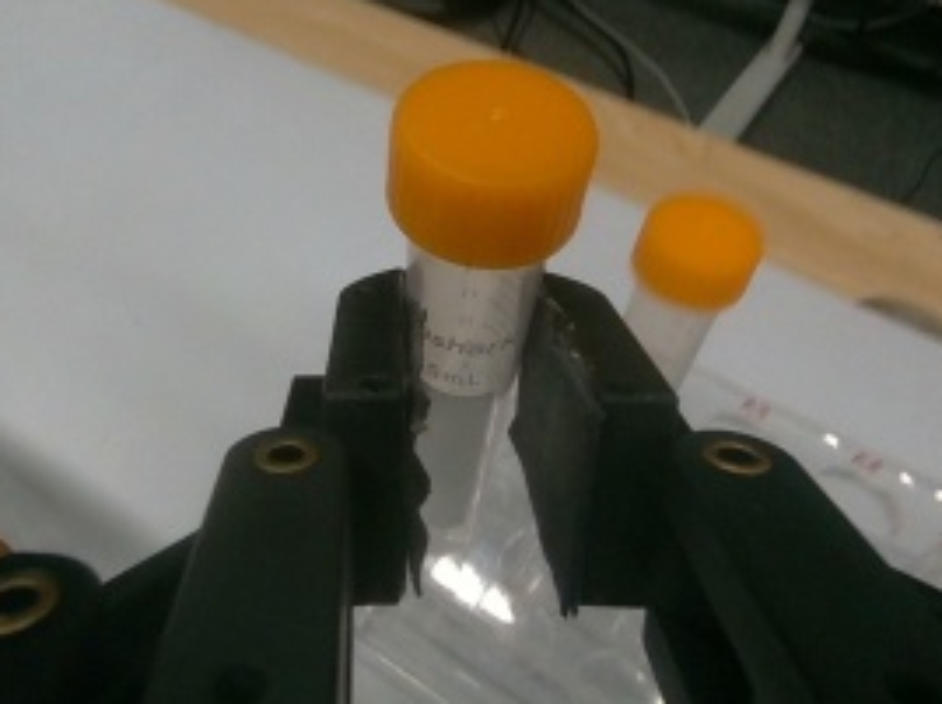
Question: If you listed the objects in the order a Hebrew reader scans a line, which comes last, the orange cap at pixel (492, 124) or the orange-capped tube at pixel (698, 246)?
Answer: the orange cap

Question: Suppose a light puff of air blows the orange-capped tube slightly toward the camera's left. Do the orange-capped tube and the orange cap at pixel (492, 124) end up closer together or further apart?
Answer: closer together

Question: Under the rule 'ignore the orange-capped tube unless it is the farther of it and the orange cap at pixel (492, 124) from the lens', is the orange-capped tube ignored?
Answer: no

